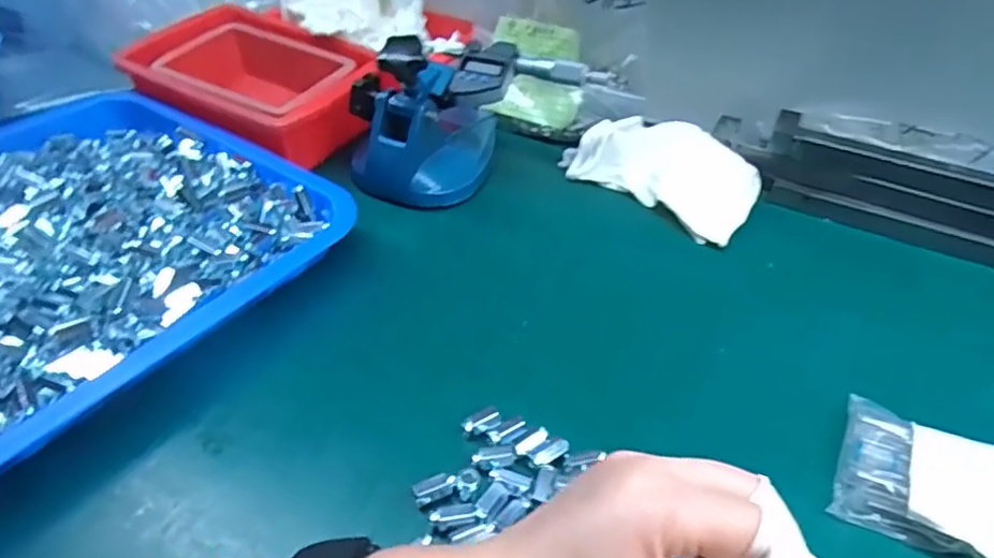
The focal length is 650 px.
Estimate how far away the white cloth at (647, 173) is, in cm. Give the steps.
Edge pixels: (587, 130), (751, 210)
Physical size: about 15.4 cm
Size in pixels = sqrt((751 - 587)^2 + (210 - 130)^2) = 182 px
Depth = focal length * physical size / size in pixels = 650 * 15.4 / 182 = 55.0 cm
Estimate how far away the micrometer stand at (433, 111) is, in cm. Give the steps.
Edge pixels: (414, 35), (414, 207)
Physical size: about 14.1 cm
Size in pixels = 207 - 35 = 172 px
Depth = focal length * physical size / size in pixels = 650 * 14.1 / 172 = 53.3 cm
